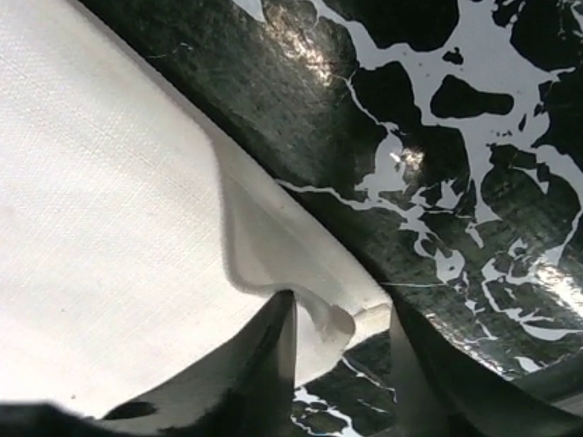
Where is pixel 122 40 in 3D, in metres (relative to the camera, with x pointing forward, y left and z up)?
(0.134, 0.039, 0.041)

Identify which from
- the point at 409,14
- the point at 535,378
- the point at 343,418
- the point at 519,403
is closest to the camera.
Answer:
the point at 519,403

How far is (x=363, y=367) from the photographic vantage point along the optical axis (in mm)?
189

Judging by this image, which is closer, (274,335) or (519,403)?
(519,403)

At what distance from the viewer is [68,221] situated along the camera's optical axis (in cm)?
17.7

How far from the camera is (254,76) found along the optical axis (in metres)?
0.130

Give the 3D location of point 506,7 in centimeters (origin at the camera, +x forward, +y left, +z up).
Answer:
(10.6, -4.2, 4.2)

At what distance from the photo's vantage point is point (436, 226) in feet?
0.471

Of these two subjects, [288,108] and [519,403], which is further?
[288,108]

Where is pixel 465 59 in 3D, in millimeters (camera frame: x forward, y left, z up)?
(115, -37, 34)

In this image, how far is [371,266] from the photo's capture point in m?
0.158

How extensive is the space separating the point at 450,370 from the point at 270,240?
0.259 feet

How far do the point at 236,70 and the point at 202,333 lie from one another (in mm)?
102

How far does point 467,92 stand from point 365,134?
0.026m

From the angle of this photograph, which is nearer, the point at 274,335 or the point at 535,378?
the point at 274,335

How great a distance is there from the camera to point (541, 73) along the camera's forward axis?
11.2 cm

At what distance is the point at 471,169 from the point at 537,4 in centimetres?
4.0

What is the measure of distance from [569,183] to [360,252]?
5.8 cm

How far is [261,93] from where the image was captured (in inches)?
5.21

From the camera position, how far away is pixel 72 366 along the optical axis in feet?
0.760

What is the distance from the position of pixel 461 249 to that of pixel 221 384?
0.273ft

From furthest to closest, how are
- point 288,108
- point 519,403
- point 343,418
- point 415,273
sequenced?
point 343,418
point 415,273
point 288,108
point 519,403

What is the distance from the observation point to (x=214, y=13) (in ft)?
0.404
